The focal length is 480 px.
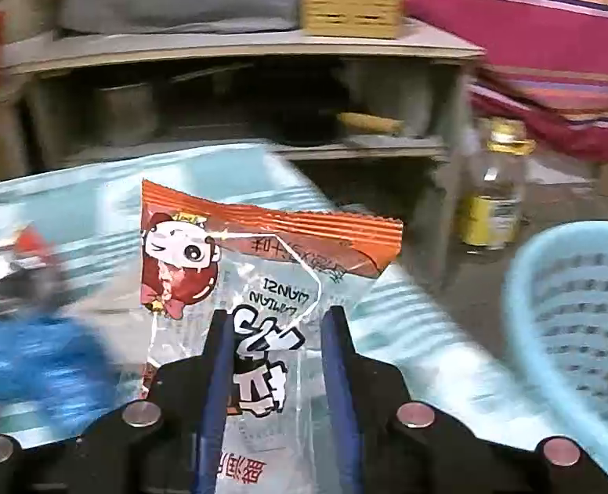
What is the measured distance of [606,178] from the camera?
1436 millimetres

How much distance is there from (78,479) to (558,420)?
0.23 metres

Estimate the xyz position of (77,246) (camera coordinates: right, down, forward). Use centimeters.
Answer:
(-17.9, 0.2, 35.5)

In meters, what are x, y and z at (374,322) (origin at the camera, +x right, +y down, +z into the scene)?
(0.043, 0.045, 0.286)

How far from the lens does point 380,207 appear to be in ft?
3.56

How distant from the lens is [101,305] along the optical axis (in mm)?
262

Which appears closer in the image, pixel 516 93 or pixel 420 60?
pixel 420 60

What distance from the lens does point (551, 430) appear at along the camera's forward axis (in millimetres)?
210

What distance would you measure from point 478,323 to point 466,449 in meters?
1.00

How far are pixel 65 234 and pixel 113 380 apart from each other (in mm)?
182

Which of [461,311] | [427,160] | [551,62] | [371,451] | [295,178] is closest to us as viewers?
[371,451]

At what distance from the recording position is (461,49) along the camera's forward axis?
71.5 cm

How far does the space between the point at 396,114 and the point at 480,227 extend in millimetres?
402

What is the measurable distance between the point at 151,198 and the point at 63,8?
0.92 metres

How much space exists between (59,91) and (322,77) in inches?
20.72

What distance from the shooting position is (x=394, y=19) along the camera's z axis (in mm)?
711

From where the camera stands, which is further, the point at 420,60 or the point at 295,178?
the point at 420,60

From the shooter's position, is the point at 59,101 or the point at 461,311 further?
the point at 461,311

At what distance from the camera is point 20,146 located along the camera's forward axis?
65.5 cm

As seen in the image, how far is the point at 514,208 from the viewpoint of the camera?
1.10m

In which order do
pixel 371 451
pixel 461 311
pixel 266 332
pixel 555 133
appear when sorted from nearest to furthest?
1. pixel 371 451
2. pixel 266 332
3. pixel 461 311
4. pixel 555 133

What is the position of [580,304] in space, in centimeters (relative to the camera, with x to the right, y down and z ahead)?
(24.4, 5.5, 37.5)

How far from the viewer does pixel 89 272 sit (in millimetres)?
327
